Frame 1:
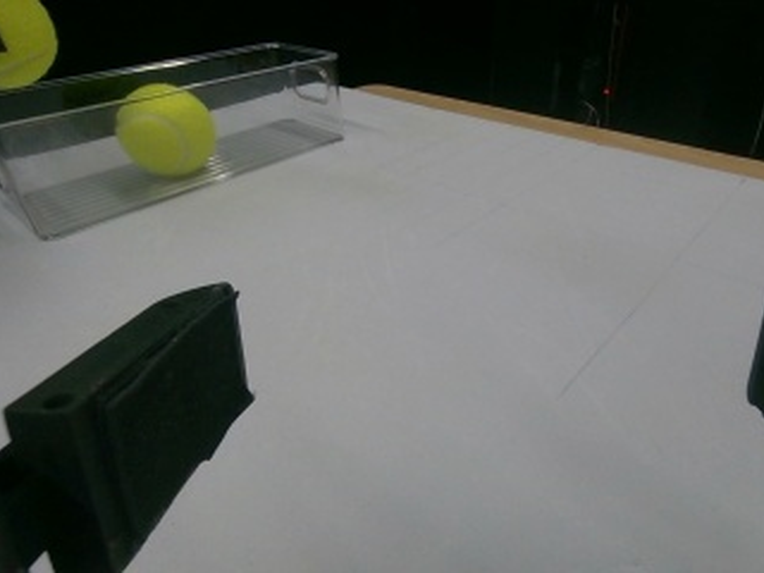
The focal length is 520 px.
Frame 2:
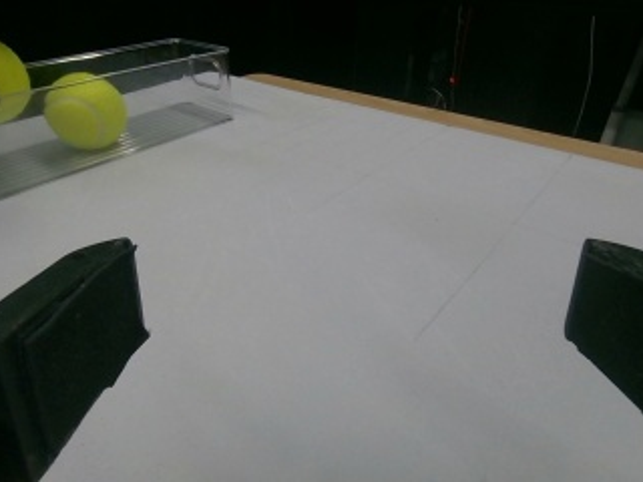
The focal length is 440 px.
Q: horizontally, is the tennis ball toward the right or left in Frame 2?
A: left
